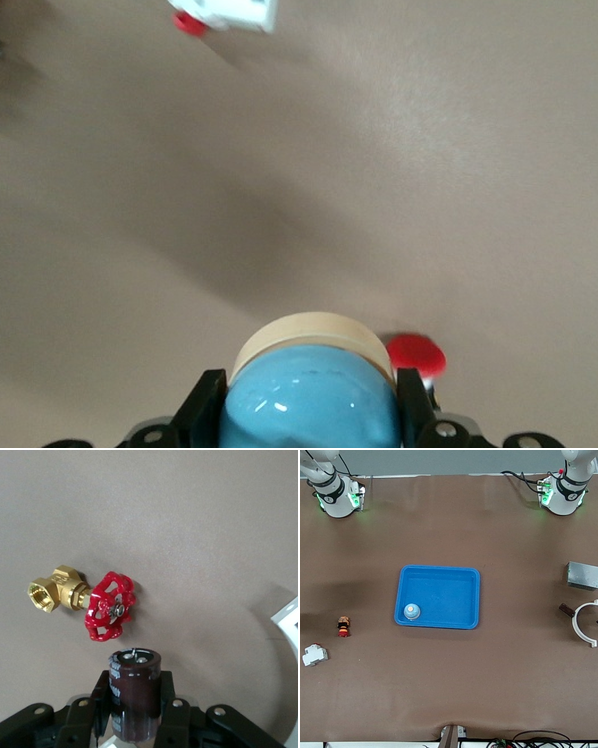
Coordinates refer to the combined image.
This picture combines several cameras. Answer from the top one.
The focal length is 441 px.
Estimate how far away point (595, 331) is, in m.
0.289
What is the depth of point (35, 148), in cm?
24.0
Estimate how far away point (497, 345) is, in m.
0.289
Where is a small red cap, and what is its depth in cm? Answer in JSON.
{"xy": [416, 353], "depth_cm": 27.0}
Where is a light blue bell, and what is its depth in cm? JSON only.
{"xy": [310, 423], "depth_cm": 12.2}
